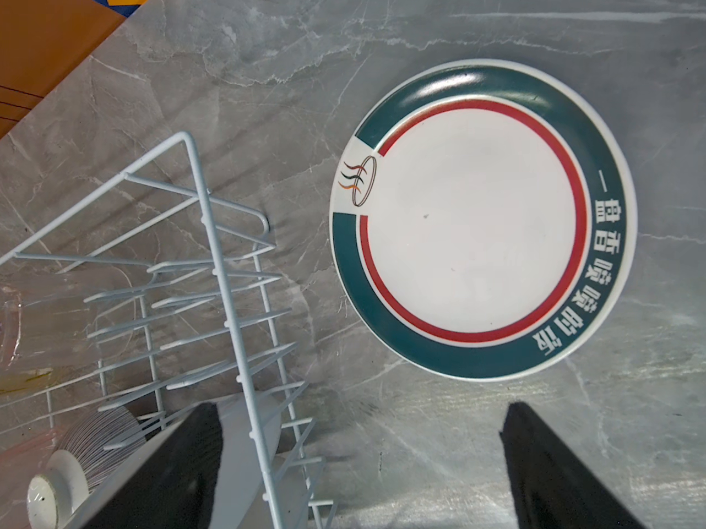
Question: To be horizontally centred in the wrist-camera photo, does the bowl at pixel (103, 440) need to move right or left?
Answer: Right.

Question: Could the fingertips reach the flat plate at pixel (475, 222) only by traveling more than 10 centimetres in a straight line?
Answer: Yep.

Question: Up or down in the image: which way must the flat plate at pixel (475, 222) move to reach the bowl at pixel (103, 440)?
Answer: Down.

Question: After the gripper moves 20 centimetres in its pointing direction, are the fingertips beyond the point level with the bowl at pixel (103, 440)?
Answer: Yep.

